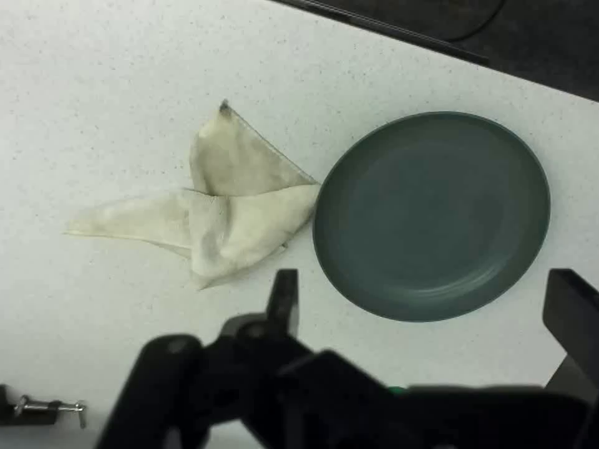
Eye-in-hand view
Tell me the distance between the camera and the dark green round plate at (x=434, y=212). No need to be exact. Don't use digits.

twenty inches

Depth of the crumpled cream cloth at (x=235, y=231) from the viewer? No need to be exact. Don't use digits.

twenty inches

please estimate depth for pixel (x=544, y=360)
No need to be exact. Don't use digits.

twenty-four inches

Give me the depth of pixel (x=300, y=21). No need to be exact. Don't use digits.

seventeen inches

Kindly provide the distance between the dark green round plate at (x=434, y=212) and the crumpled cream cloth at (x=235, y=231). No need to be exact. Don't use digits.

nine inches

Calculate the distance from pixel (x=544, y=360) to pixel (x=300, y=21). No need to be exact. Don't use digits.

twenty-one inches

